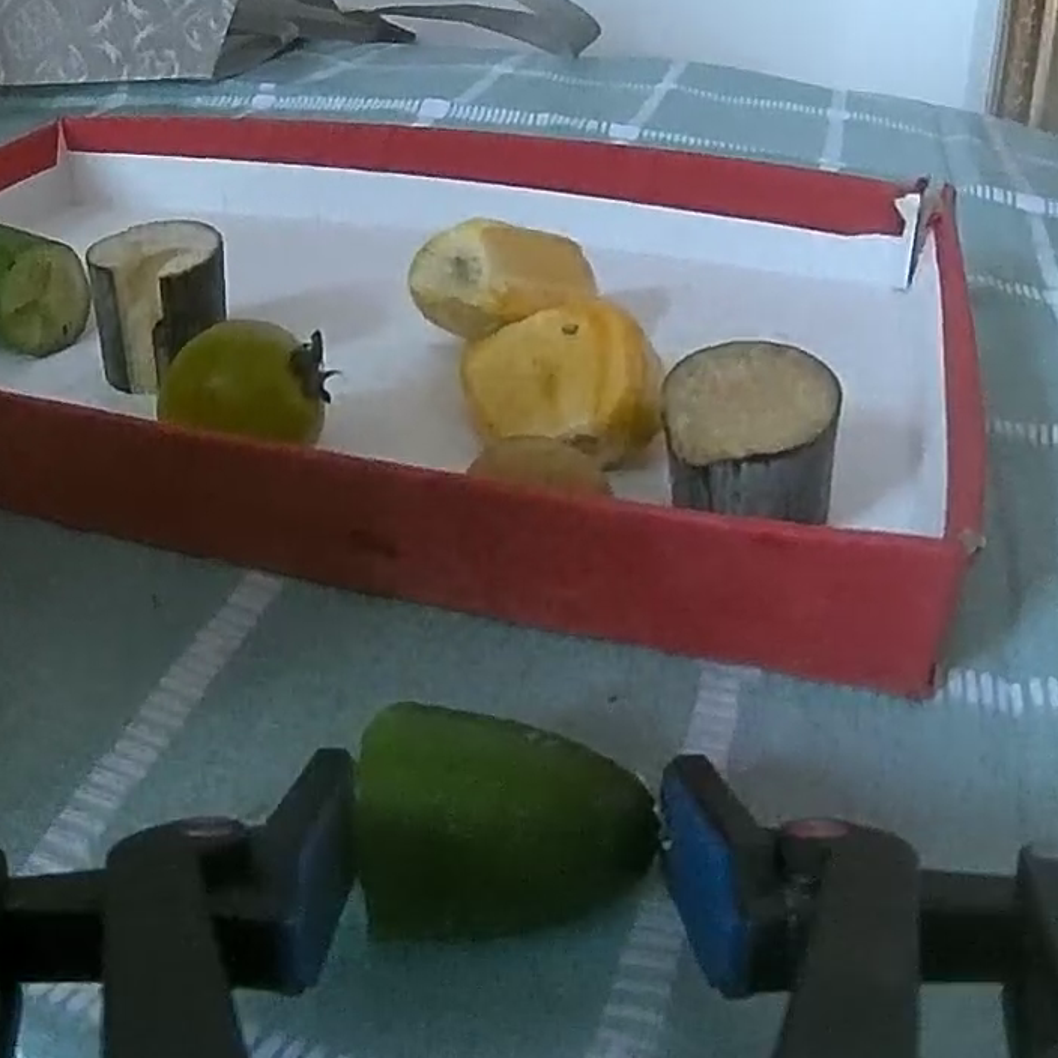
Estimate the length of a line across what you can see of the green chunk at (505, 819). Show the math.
Actual size ≈ 3.0 cm
Edges: (505, 720), (505, 935)
Apparent size = 935 - 720 = 215 px
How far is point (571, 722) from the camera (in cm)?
19.3
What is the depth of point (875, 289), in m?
0.34
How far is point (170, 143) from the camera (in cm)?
38.7
